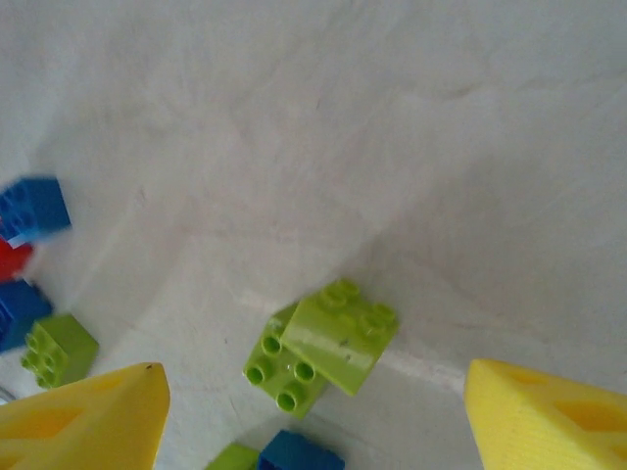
Does the green brick located at column 236, row 454 need to move down or up in the image so that it reaches the yellow-green lego located at column 272, row 369?

up

Does the green lego located at column 60, row 356 have to be pushed rightward to align with the gripper, assuming the gripper remains in place? Reply YES or NO.

YES

hey, in this photo is the green brick located at column 236, row 454 on the left or right side of the green lego located at column 60, row 356?

right

Moving left or right — which one takes the gripper away from the yellow-green lego located at column 272, row 369?

right

